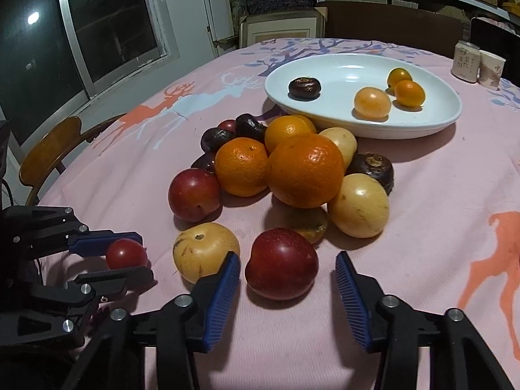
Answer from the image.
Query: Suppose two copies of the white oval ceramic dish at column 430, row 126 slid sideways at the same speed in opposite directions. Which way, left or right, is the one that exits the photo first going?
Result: right
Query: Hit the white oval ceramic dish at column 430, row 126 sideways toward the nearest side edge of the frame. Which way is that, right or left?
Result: right
